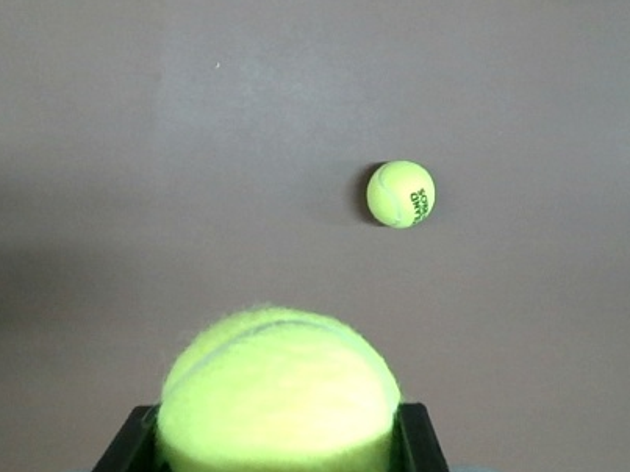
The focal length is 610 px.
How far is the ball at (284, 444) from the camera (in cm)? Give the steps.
True size ≈ 5.4 cm
Opposite edges: (157, 444), (393, 444)
Size in pixels = 393 - 157 = 236 px
Distance = focal length × true size / size in pixels = 610 × 5.4 / 236 = 14.0 cm
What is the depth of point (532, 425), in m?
0.728
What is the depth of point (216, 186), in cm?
59.4
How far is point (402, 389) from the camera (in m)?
0.675
